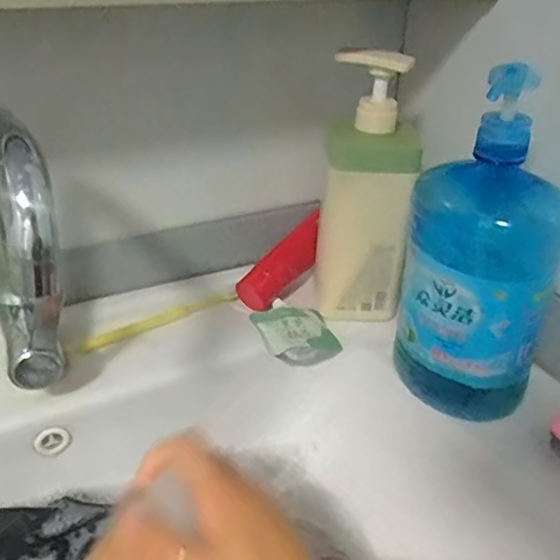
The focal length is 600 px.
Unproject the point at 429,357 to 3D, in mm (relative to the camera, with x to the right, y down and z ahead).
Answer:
(118, 61, 473)

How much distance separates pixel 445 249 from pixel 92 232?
0.31 metres

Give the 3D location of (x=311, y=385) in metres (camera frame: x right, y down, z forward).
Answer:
(0.030, 0.101, 0.570)

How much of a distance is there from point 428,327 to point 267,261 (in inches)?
7.69

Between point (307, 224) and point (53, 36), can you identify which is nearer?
point (53, 36)

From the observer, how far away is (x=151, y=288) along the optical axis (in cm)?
59.0

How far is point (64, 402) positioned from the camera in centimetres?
48.6

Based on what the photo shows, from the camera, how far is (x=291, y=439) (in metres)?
0.57

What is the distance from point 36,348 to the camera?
0.45 metres

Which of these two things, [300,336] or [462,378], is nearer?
[462,378]

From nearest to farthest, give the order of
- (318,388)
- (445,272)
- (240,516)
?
(240,516) → (445,272) → (318,388)

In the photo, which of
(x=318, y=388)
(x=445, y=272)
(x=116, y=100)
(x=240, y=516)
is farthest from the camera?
(x=318, y=388)

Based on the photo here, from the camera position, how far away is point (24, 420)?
18.59 inches

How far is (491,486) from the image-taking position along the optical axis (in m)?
0.45

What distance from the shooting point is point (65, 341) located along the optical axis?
53.2 centimetres

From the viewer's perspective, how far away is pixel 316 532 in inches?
19.14

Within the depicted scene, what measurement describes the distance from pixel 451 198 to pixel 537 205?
0.06 metres

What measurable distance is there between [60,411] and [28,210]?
251 millimetres

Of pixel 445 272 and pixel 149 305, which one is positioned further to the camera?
pixel 149 305

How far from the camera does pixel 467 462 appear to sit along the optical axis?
0.47m

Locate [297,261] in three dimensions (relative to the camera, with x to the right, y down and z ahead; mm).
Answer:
(17, -18, 605)

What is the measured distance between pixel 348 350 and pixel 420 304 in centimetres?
11.6

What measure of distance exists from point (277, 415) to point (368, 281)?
155mm
